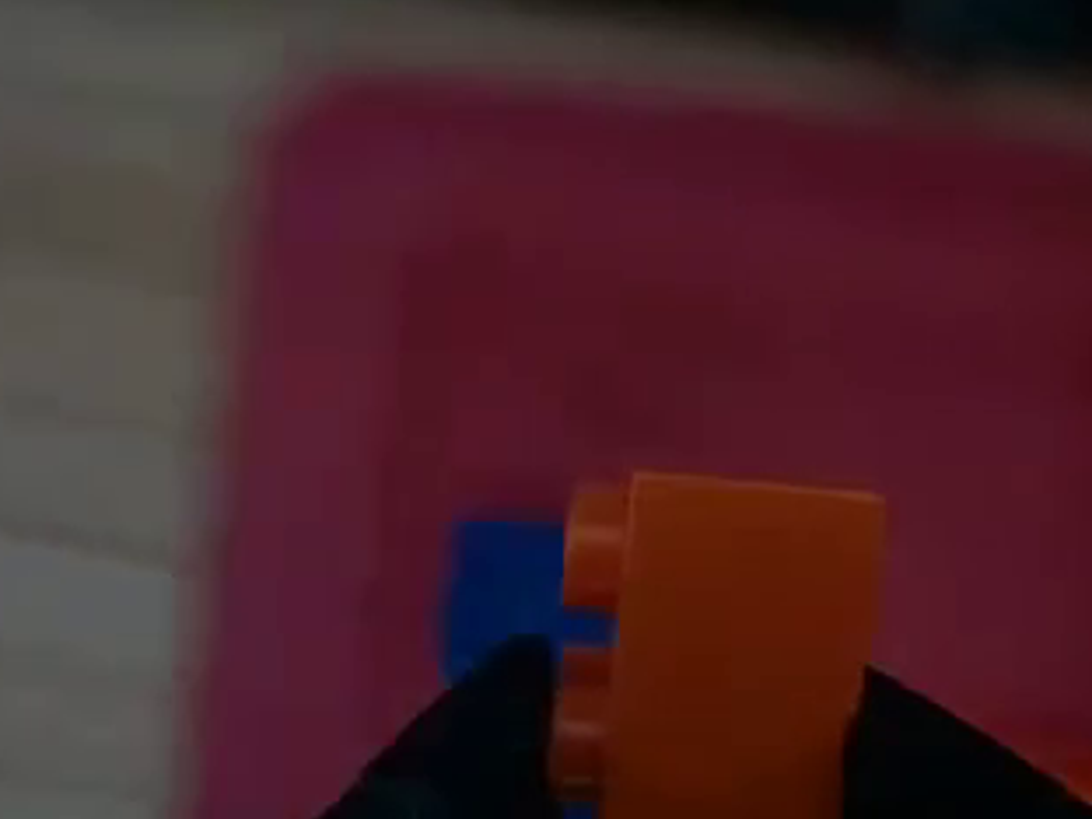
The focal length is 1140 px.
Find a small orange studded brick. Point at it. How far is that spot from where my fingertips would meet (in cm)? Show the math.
Where the fingertips would meet: at (684, 678), depth ≈ 10.9 cm
Small orange studded brick: at (722, 684), depth ≈ 8.7 cm
Ahead = object depth - fingertip depth = 8.7 - 10.9 = -2.2 cm
Right of the fingertips ≈ 0.1 cm
Down from the fingertips ≈ -0.3 cm
Distance = sqrt(ahead^2 + right^2 + down^2) = sqrt((-2.2)^2 + 0.1^2 + (-0.3)^2) = 2.2 cm
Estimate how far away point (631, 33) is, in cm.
24.0
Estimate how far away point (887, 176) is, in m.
0.235
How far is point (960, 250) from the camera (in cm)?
23.5
